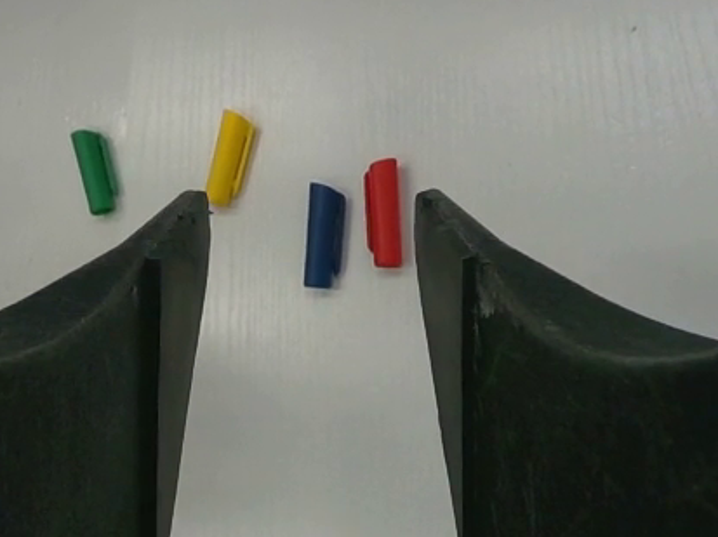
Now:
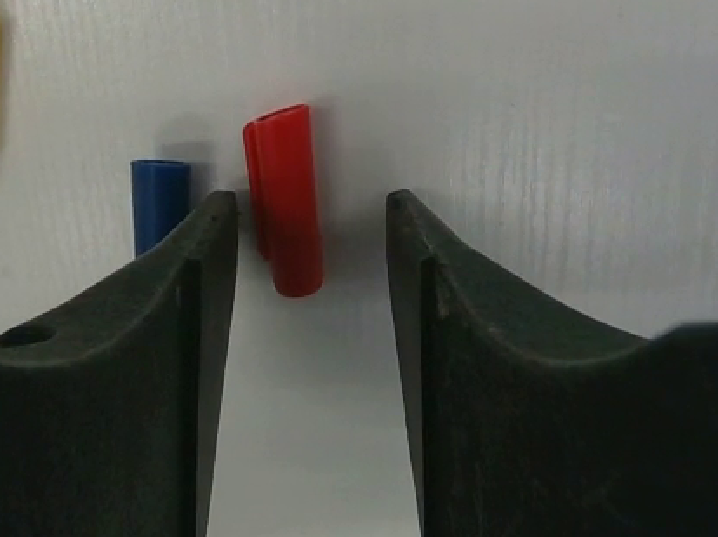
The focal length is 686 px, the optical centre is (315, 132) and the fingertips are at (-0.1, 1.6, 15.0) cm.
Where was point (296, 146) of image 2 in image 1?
[389, 179]
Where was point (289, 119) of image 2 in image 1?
[385, 166]
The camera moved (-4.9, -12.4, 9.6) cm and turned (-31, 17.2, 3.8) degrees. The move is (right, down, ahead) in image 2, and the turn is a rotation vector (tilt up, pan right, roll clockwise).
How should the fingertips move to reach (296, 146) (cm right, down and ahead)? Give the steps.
Match in image 1: (389, 179)
Lens distortion: small
Corrected for the turn = (389, 179) rotated by (31, -17.2, -3.8) degrees = (161, -222)
Parallax in y = -222 − 146 = -368 px
Pixels from centre = -222 − 132 = -354 px
Depth = (focal length × move down − pixels from centre × move ahead) ÷ parallax = (686 × (-12.4) − (-354) × 9.6) ÷ (-368) = (-8506.4 − (-3398.4)) ÷ (-368) = -5108 ÷ (-368) = 13.9 cm
Right of the camera = (x − centre x) × depth ÷ focal length = (296 − 315) × 13.9 ÷ 686 = -0.4 cm
Down from the camera = (y − centre y) × depth ÷ focal length = (146 − 132) × 13.9 ÷ 686 = 0.3 cm
Offset = (right, down, depth) − fingertips = (-0.4, 0.3, 13.9) − (-0.1, 1.6, 15.0) = (-0.3, -1.3, -1.1) cm
Between the fingers? maybe
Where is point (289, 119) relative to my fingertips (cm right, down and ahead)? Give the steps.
Match in image 1: (385, 166)
Lens distortion: small
Corrected for the turn = (385, 166) rotated by (31, -17.2, -3.8) degrees = (155, -239)
Parallax in y = -239 − 119 = -358 px
Pixels from centre = -239 − 132 = -371 px
Depth = (focal length × move down − pixels from centre × move ahead) ÷ parallax = (686 × (-12.4) − (-371) × 9.6) ÷ (-358) = (-8506.4 − (-3561.6)) ÷ (-358) = -4944.8 ÷ (-358) = 13.8 cm
Right of the camera = (x − centre x) × depth ÷ focal length = (289 − 315) × 13.8 ÷ 686 = -0.5 cm
Down from the camera = (y − centre y) × depth ÷ focal length = (119 − 132) × 13.8 ÷ 686 = -0.3 cm
Offset = (right, down, depth) − fingertips = (-0.5, -0.3, 13.8) − (-0.1, 1.6, 15.0) = (-0.4, -1.9, -1.2) cm
Between the fingers? no
